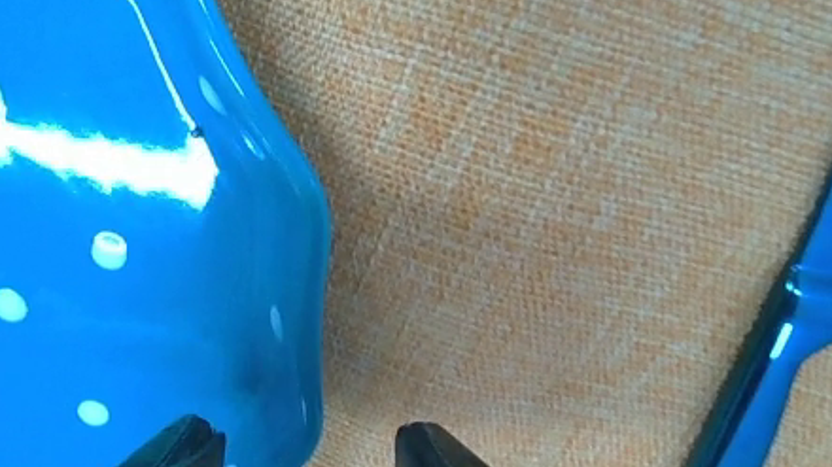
> Which horizontal direction in the frame leads the glossy blue plate at 23,214 to the cloth at 570,104?
right
> Which way in the image, up or down, should the robot move the glossy blue plate at 23,214 to put it at the cloth at 570,104?
up
